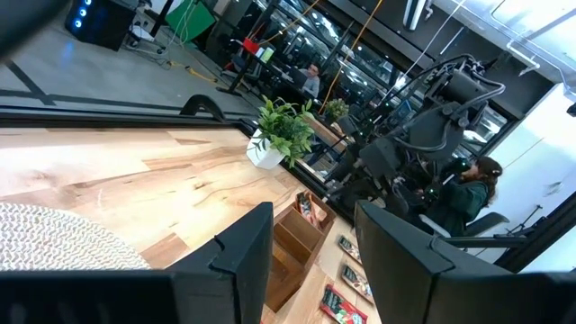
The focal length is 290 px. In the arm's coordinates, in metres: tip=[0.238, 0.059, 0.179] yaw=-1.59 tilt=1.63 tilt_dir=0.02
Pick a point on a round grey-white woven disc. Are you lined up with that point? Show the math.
Round grey-white woven disc: at (52, 239)
Spot straight below the gripper: below the image
Gap right in the image ≈ -0.117 m
Gap up in the image ≈ 0.108 m
Image right, in the arm's axes = (cos(yaw), sin(yaw)) = (cos(-1.59), sin(-1.59)) = (-0.019, -1.000)
Image up, in the arm's axes = (-sin(yaw), cos(yaw)) = (1.000, -0.019)
Move = gap right × image right + gap up × image up = -0.117 × (-0.019, -1.000) + 0.108 × (1.000, -0.019) = (0.110, 0.115) m
Target = tip + move = (0.238, 0.059) + (0.110, 0.115) = (0.348, 0.174) m
Distance to move = √(0.110² + 0.115²) = 0.159 m
Lined up (within 0.02 m)? 0.159 ≥ 0.02, so no
